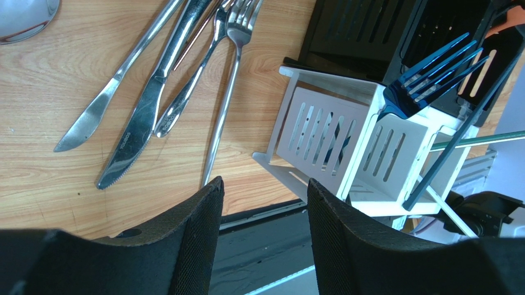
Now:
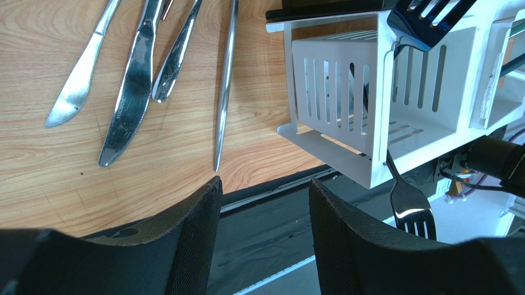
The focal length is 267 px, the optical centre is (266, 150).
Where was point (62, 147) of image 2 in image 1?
[66, 170]
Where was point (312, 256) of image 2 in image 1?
[277, 280]
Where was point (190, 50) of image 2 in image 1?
[193, 95]
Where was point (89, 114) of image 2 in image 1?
[96, 142]
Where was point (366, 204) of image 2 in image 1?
hidden
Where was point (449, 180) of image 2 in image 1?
[404, 219]
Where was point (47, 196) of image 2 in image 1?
[43, 212]
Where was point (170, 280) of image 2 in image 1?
on the gripper
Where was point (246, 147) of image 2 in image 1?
[229, 180]
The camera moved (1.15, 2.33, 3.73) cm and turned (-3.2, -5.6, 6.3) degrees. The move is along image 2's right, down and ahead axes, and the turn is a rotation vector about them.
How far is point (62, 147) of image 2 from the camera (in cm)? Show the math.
Same point in image 1: (66, 170)
Lens distortion: small
Corrected for the turn = (66, 170) rotated by (3.2, 5.6, -6.3) degrees = (107, 173)
Shift in x = 107 - 62 = 45 px
Pixels from centre = 107 - 266 = -159 px
Depth = (focal length * move right - pixels from centre * move ahead) / shift = (267 * 1.15 - (-159) * 3.73) / 45 = (307.05 - (-593.07)) / 45 = 900.12 / 45 = 20.0 cm
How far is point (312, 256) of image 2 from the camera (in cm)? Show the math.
Same point in image 1: (277, 280)
Lens distortion: small
Corrected for the turn = (277, 280) rotated by (3.2, 5.6, -6.3) degrees = (316, 260)
Shift in x = 316 - 312 = 4 px, too small to triangulate
Depth by eye ≈ 38.4 cm
